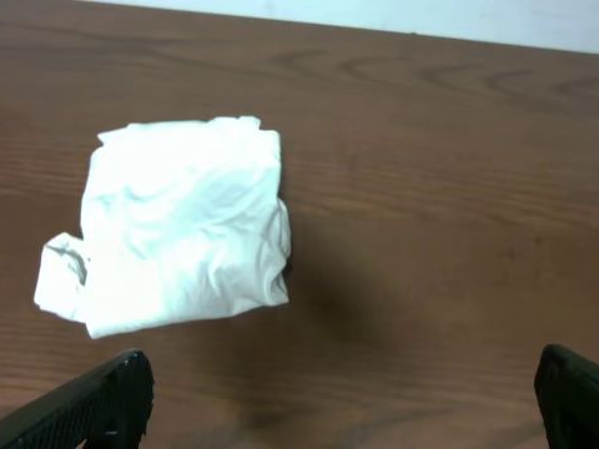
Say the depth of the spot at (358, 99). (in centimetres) 50.9 centimetres
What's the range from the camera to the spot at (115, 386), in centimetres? 8.6 centimetres
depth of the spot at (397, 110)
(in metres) 0.501 metres
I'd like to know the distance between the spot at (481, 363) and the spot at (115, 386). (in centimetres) 31.5 centimetres
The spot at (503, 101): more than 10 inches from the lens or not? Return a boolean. true
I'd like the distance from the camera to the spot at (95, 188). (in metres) 0.359 metres
